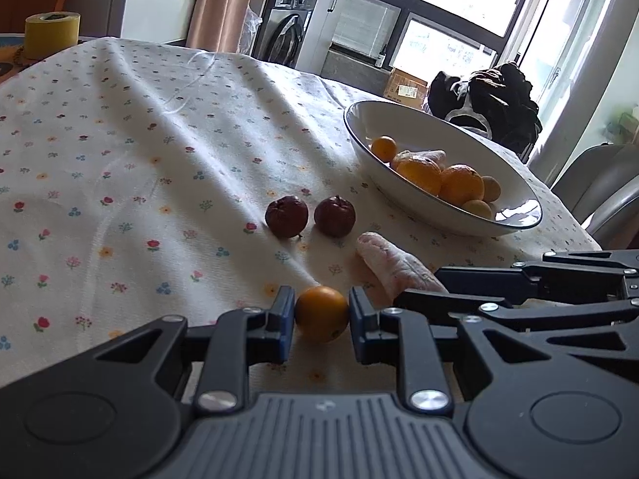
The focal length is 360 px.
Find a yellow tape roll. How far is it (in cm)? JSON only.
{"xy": [50, 32], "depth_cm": 30.8}
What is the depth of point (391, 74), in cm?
240.1
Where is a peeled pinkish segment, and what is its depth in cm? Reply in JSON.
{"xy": [399, 271], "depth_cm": 16.9}
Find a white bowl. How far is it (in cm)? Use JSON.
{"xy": [369, 120], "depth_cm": 34.8}
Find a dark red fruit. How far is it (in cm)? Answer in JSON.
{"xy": [285, 214], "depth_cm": 20.3}
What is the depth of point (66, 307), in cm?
12.6
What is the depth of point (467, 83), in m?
1.190
